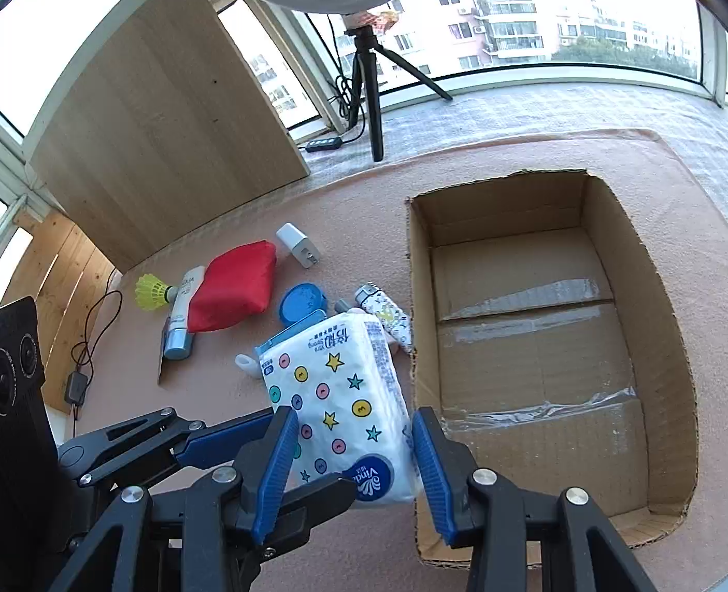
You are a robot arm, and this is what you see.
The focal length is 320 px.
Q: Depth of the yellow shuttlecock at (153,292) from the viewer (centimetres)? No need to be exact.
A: Somewhere near 42 cm.
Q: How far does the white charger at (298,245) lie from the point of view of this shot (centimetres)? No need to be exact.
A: 33 cm or so.
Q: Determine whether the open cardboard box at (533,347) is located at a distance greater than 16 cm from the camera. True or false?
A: true
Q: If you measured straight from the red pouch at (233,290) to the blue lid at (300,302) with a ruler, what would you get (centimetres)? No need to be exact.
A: That's roughly 7 cm.
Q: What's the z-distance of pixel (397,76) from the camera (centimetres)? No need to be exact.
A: The depth is 47 cm.
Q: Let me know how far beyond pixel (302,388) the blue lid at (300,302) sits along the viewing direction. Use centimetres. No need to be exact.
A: About 20 cm.
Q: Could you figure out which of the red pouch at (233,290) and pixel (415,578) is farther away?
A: My answer is the red pouch at (233,290).
